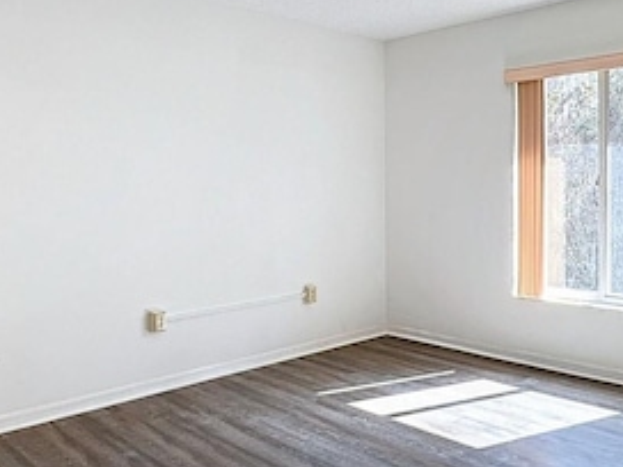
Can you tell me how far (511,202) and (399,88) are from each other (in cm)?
133

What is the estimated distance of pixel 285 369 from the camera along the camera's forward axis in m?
4.47

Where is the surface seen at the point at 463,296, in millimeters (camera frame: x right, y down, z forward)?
(1114, 442, 4831)

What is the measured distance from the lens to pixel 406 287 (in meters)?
5.25

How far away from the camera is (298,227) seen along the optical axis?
477 cm

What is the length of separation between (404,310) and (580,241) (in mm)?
1521

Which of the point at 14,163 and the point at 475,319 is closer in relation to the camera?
the point at 14,163

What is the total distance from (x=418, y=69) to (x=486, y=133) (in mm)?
805

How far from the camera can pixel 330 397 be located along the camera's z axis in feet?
12.8

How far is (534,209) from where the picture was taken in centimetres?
441

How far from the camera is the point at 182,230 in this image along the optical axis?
411 centimetres

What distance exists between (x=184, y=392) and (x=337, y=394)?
0.92 m

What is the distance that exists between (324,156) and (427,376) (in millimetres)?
1737

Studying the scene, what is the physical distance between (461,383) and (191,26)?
2.77m

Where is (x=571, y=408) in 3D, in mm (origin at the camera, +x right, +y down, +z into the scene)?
(1402, 929, 3611)

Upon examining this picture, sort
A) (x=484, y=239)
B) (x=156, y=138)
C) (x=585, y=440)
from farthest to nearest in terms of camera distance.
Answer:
(x=484, y=239), (x=156, y=138), (x=585, y=440)

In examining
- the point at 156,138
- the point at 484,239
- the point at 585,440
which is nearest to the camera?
the point at 585,440

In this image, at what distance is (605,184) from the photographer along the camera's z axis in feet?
13.5

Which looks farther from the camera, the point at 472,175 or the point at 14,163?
the point at 472,175

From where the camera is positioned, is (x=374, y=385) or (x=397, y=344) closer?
(x=374, y=385)

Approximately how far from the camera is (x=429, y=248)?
5041mm

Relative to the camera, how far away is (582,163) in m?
4.23

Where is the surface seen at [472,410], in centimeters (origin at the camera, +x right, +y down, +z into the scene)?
(87, 94, 362)
